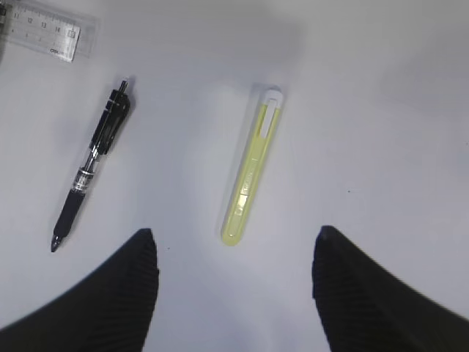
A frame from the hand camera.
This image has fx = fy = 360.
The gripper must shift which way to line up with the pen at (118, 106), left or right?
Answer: left
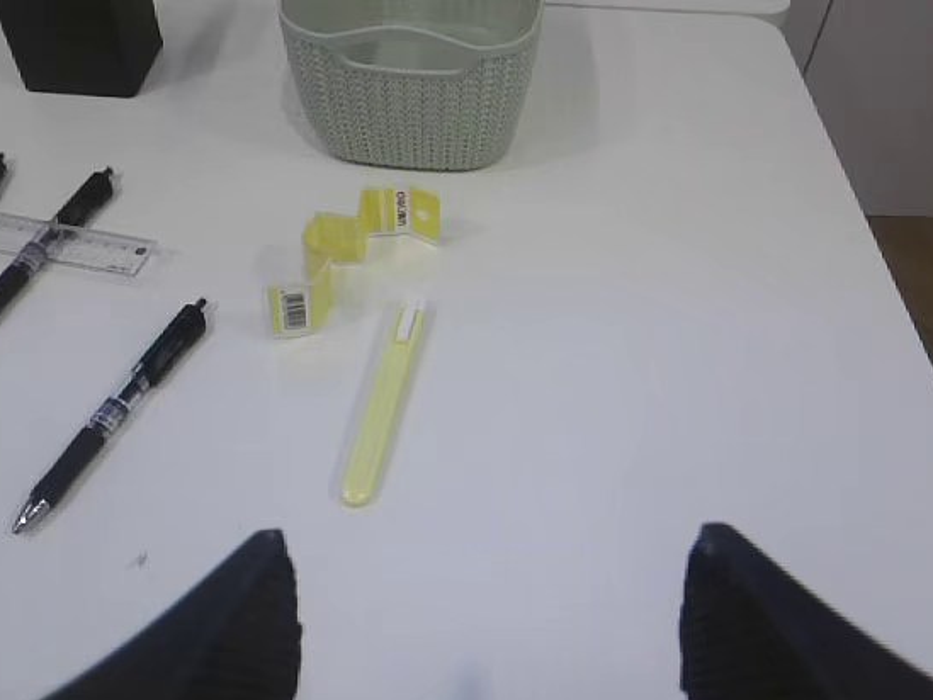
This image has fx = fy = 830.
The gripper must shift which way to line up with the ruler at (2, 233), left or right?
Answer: left
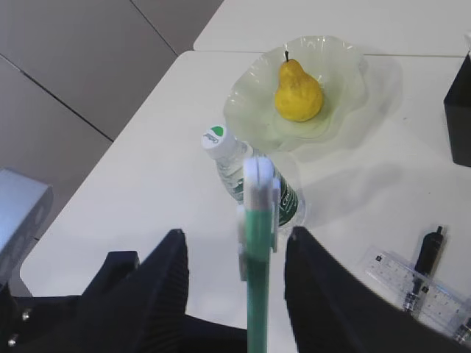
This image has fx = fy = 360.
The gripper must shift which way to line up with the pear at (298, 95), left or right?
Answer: right
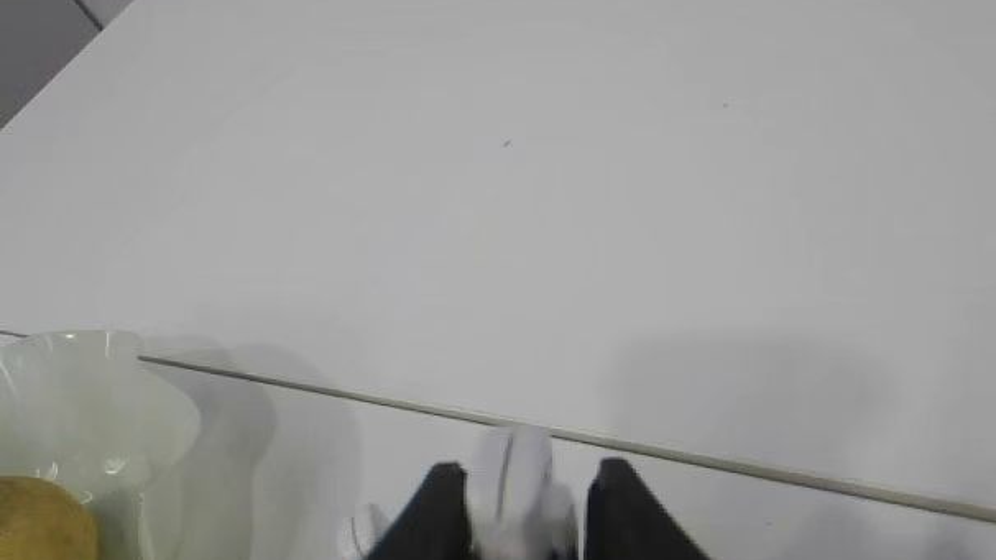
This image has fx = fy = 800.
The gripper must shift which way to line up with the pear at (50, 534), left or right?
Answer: left
